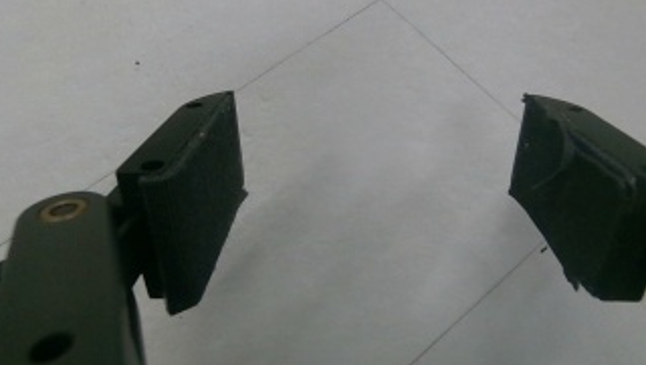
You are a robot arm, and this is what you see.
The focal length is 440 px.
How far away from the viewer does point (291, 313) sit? 11.1 cm
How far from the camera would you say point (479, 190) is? 11.9 cm
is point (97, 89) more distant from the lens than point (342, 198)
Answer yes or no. yes
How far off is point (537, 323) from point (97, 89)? 14.5 cm
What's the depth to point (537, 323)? 10.5 cm
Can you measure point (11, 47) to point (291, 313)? 13.2 cm
